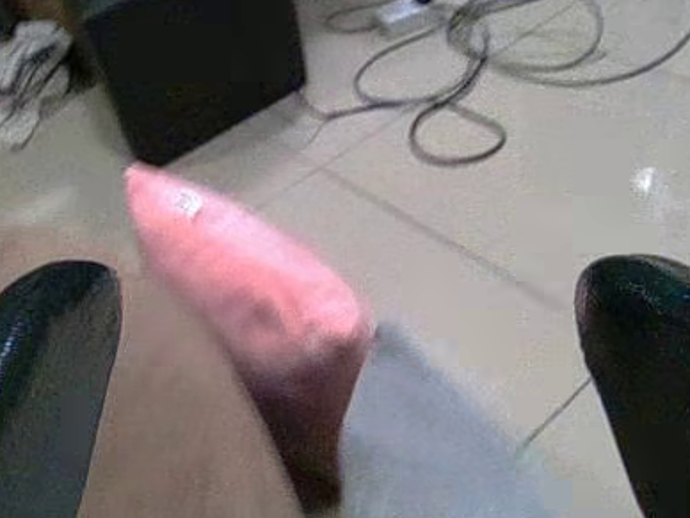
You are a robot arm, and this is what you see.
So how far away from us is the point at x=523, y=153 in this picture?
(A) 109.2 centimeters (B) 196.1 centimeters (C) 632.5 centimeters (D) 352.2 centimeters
(A) 109.2 centimeters
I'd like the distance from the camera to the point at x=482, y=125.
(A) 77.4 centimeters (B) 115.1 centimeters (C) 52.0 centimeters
(B) 115.1 centimeters
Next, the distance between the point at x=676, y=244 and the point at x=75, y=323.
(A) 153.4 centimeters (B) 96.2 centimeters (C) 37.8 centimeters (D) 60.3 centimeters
(B) 96.2 centimeters
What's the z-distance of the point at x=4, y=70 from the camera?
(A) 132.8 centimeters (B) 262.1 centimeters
(A) 132.8 centimeters
